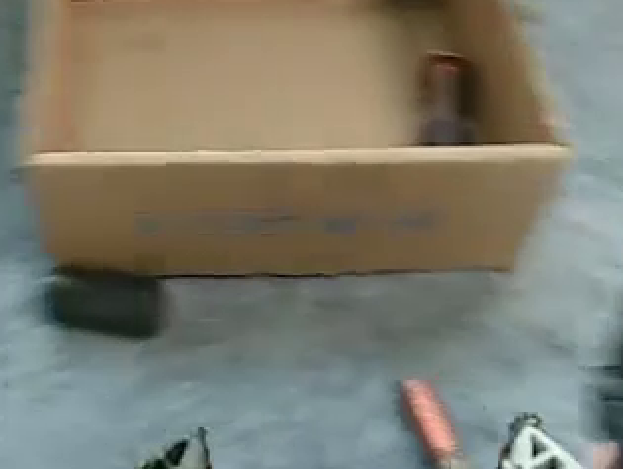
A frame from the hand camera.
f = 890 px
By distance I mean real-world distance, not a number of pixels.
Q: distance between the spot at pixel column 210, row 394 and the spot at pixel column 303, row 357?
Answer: The segment joining the spot at pixel column 210, row 394 and the spot at pixel column 303, row 357 has a length of 1.2 inches.
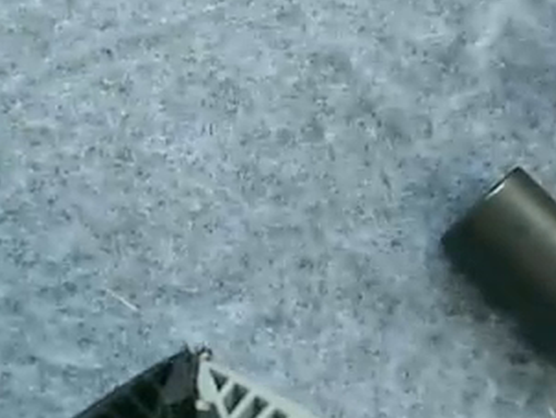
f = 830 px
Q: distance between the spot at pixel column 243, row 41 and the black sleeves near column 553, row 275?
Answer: The segment joining the spot at pixel column 243, row 41 and the black sleeves near column 553, row 275 has a length of 2.7 inches.
